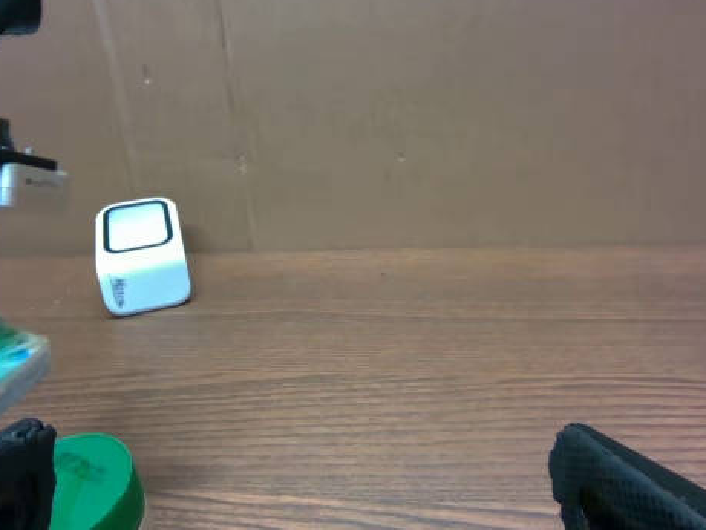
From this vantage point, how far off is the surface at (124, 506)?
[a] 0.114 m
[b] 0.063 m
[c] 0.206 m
[c] 0.206 m
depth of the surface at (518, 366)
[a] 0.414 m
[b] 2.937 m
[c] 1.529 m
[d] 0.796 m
[a] 0.414 m
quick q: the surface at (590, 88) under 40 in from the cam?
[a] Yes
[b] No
[a] Yes
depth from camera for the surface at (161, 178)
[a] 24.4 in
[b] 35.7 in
[a] 24.4 in
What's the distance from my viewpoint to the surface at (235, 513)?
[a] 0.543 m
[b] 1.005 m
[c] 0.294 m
[c] 0.294 m
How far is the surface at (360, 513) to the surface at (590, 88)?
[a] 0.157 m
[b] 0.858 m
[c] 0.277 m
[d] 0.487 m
[d] 0.487 m
